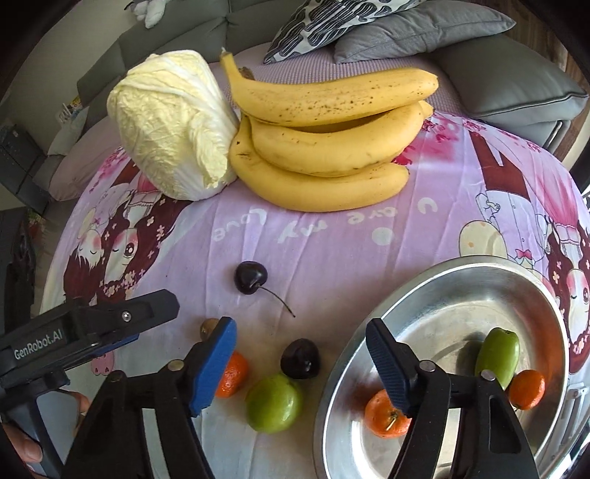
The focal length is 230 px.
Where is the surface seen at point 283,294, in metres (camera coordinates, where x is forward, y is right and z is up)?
(0.180, -0.013, -0.028)

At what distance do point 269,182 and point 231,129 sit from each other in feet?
0.211

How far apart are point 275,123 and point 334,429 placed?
22.7 cm

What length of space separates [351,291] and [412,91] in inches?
6.74

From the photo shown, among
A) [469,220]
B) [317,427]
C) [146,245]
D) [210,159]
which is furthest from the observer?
[146,245]

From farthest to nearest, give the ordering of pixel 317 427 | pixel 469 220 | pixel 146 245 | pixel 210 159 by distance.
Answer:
1. pixel 146 245
2. pixel 469 220
3. pixel 210 159
4. pixel 317 427

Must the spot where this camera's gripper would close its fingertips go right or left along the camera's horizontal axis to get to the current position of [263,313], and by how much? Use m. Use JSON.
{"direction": "left", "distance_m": 0.030}

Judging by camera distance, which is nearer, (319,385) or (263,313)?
(319,385)

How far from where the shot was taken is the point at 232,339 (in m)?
0.104

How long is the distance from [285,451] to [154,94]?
27.8cm

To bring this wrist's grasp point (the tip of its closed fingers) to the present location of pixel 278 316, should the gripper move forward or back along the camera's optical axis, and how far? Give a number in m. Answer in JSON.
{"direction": "forward", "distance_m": 0.045}

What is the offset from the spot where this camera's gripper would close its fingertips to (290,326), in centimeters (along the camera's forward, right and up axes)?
(4.0, -0.8, -1.5)

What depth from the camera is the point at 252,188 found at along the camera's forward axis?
200 millimetres

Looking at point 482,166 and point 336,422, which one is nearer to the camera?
point 336,422

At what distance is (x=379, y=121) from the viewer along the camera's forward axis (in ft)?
0.505

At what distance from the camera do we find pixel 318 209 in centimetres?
19.9

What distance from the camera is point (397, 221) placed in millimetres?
184

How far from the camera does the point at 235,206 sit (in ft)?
0.719

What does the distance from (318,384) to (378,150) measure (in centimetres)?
18.5

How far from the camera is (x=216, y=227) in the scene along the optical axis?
21.4 cm

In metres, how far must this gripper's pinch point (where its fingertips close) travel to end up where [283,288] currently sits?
0.056

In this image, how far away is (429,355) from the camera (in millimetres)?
140

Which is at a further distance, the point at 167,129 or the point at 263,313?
the point at 263,313

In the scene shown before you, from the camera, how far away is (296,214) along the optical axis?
20.8cm

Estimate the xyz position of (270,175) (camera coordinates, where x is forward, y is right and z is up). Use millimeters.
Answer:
(188, -25, 74)

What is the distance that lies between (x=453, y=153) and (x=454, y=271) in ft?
0.565

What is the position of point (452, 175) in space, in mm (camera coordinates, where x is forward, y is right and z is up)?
(191, 166, 91)
